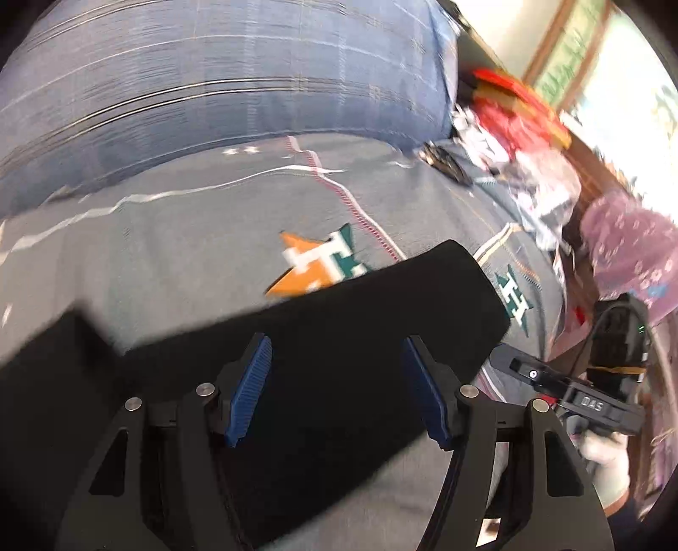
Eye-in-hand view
Which is further into the scene, point (277,397) or point (275,308)? Point (275,308)
How far off is point (337,312) from whoever took this picture? Report lengths in millimeters. 178 millimeters
What's the depth to point (146,364)? Report lengths in millimeters. 116 millimeters
